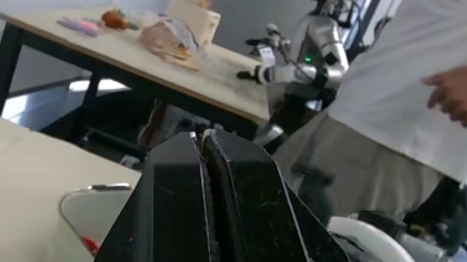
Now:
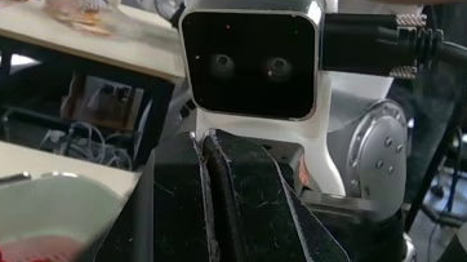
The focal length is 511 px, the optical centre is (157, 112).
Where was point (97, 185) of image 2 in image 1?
hidden
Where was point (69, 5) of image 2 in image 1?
[163, 39]
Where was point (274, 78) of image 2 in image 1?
moved
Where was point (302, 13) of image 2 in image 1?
moved
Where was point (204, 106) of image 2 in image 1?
moved
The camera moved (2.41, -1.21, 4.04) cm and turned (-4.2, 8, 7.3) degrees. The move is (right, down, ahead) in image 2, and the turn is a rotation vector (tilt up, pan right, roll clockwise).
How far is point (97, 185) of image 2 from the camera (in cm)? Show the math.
Same point in image 1: hidden, so can't triangulate
Depth ≈ 45.6 cm
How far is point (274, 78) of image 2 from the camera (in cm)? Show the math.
Same point in image 1: it moved, so can't triangulate
Depth ≈ 15.4 cm
